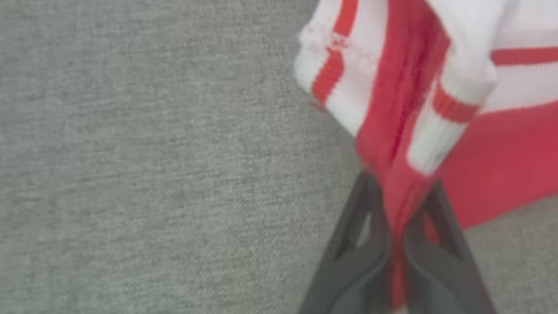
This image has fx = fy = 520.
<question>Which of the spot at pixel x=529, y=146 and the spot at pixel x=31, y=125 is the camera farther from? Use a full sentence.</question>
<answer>Out of the spot at pixel x=529, y=146 and the spot at pixel x=31, y=125, the one further from the camera is the spot at pixel x=31, y=125.</answer>
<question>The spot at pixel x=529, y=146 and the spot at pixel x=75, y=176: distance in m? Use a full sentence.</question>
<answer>The actual distance between the spot at pixel x=529, y=146 and the spot at pixel x=75, y=176 is close to 0.126m.</answer>
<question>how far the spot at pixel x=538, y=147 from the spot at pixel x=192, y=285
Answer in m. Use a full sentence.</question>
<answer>From the spot at pixel x=538, y=147 to the spot at pixel x=192, y=285 it is 0.102m.</answer>
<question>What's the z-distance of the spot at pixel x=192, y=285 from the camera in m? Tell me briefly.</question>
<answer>The depth of the spot at pixel x=192, y=285 is 0.143m.</answer>
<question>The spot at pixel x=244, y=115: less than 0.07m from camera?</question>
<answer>no</answer>
